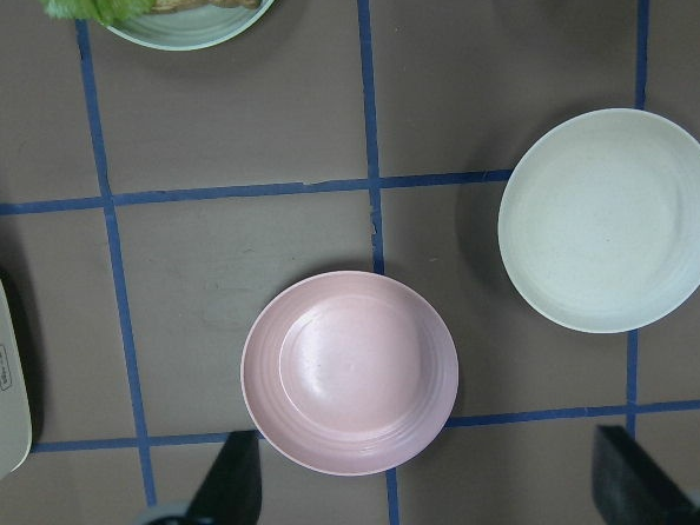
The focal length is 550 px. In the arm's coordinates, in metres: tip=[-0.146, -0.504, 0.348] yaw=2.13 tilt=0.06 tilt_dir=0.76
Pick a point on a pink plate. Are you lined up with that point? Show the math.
Pink plate: pixel (348, 371)
Going straight down, the gripper lands at: (389, 243)
Error right in the image: about -0.042 m
Error up in the image: about -0.125 m
Image right, in the arm's axes = (cos(yaw), sin(yaw)) = (cos(2.13), sin(2.13)) = (-0.531, 0.848)
Image up, in the arm's axes = (-sin(yaw), cos(yaw)) = (-0.848, -0.531)
Move = error right * image right + error up * image up = -0.042 * (-0.531, 0.848) + (-0.125) * (-0.848, -0.531) = (0.128, 0.031) m
Goal = tip + move = (-0.146, -0.504) + (0.128, 0.031) = (-0.018, -0.473) m
Length of the move = sqrt(0.128^2 + 0.031^2) = 0.132 m
Lined up (within 0.02 m)? 0.132 >= 0.02, so no
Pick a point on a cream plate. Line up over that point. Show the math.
Cream plate: pixel (609, 219)
Going straight down, the gripper lands at: (389, 243)
Error right in the image: about 0.205 m
Error up in the image: about 0.020 m
Image right, in the arm's axes = (cos(yaw), sin(yaw)) = (cos(2.13), sin(2.13)) = (-0.531, 0.848)
Image up, in the arm's axes = (-sin(yaw), cos(yaw)) = (-0.848, -0.531)
Move = error right * image right + error up * image up = 0.205 * (-0.531, 0.848) + 0.020 * (-0.848, -0.531) = (-0.126, 0.163) m
Goal = tip + move = (-0.146, -0.504) + (-0.126, 0.163) = (-0.272, -0.341) m
Length of the move = sqrt((-0.126)^2 + 0.163^2) = 0.206 m
Lined up before the move (within 0.02 m)? 0.206 >= 0.02, so no
